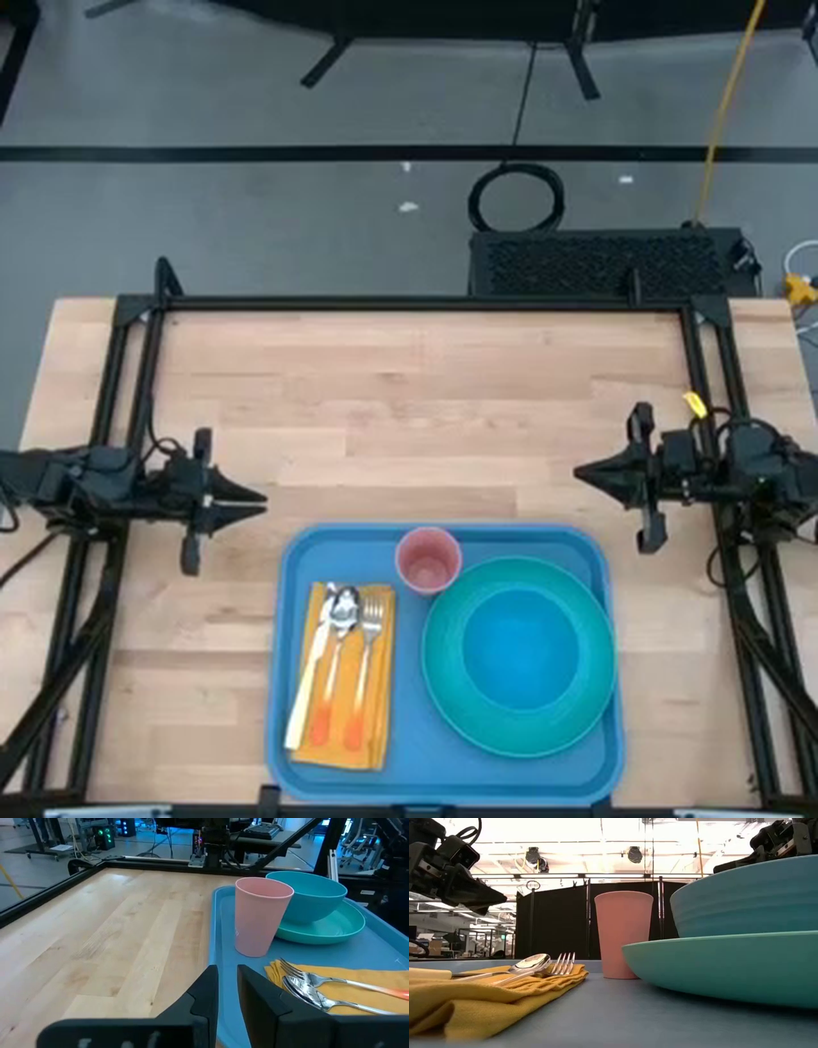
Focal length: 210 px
The off-center distance of the cup located at (x=261, y=915) from the gripper centerline is 6.6 cm to the right.
Along where the gripper points, the separation between its tips and the cup located at (x=261, y=915) is 18.5 cm.
